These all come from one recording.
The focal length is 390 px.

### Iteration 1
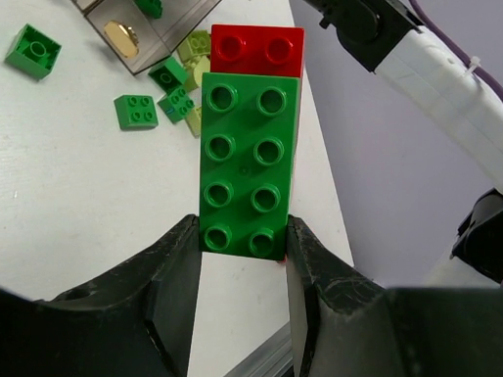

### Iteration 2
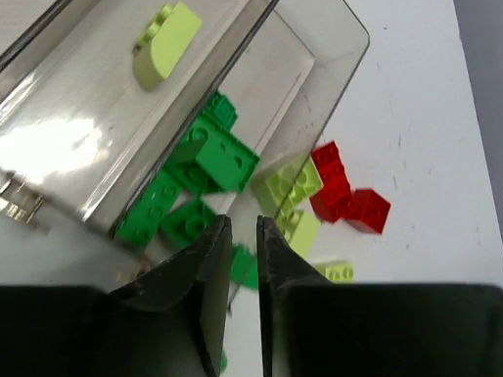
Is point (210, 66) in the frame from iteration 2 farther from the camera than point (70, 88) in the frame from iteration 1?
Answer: no
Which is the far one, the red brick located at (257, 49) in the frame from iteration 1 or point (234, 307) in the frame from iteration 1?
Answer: point (234, 307) in the frame from iteration 1
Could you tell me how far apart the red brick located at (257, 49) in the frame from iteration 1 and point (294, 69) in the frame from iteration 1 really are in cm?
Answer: approx. 1.4 centimeters
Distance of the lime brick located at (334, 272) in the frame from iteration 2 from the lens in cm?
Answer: approx. 9.0 centimeters
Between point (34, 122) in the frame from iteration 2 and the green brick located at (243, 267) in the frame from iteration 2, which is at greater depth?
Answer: the green brick located at (243, 267) in the frame from iteration 2
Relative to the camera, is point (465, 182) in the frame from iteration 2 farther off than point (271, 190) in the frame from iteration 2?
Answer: yes
